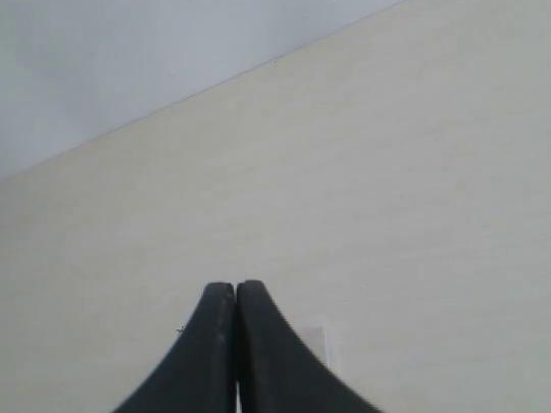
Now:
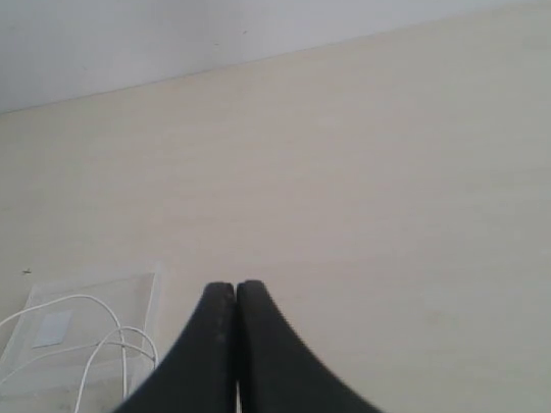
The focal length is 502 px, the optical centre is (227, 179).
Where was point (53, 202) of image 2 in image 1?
[184, 238]
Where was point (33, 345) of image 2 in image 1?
out of view
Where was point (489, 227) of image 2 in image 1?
out of view
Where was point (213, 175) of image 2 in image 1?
[350, 188]
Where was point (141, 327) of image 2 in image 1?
hidden
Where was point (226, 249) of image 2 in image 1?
[395, 287]
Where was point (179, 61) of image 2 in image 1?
[269, 44]
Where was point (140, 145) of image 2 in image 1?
[254, 156]
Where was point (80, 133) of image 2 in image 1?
[186, 149]
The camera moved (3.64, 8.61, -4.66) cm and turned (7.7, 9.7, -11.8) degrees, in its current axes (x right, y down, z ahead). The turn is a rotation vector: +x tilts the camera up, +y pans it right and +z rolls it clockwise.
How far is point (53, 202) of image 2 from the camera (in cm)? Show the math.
Same point in image 1: (184, 238)
Lens distortion: small
Without the rotation = (184, 238) rotated by (-7.7, -9.7, 11.8) degrees = (75, 291)
Disparity in y = 291 − 202 = 89 px
Pixels from centre = 291 − 179 = 112 px
Depth = (focal length × move down − pixels from centre × move ahead) ÷ disparity = (502 × 8.61 − 112 × (-4.66)) ÷ 89 = (4322.22 − (-521.92)) ÷ 89 = 4844.14 ÷ 89 = 54.4 cm
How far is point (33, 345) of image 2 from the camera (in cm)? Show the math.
Same point in image 1: out of view, so can't triangulate
Depth ≈ 38.0 cm
